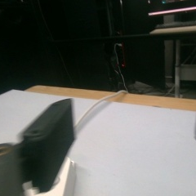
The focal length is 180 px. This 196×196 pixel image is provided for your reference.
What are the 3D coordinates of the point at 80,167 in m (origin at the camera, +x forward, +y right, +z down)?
(0.293, -0.028, 0.114)

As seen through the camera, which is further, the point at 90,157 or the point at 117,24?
the point at 117,24

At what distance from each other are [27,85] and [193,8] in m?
1.416

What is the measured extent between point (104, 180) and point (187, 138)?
0.167 meters

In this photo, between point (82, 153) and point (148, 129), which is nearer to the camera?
point (82, 153)

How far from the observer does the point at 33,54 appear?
1368 millimetres

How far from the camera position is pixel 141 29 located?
1.953 meters

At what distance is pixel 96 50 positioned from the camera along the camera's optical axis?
1.707m

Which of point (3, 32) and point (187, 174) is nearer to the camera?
point (187, 174)

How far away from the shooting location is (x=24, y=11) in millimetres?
1262

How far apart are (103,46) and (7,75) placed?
89.3 centimetres

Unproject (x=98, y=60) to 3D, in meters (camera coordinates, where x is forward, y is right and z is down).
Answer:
(1.746, 0.009, -0.371)

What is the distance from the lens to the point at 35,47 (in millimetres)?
1386

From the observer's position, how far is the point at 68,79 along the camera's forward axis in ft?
5.794

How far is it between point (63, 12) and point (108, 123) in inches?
55.39

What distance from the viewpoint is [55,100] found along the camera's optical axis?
56.8 cm

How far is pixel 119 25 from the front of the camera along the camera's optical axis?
212.3 cm
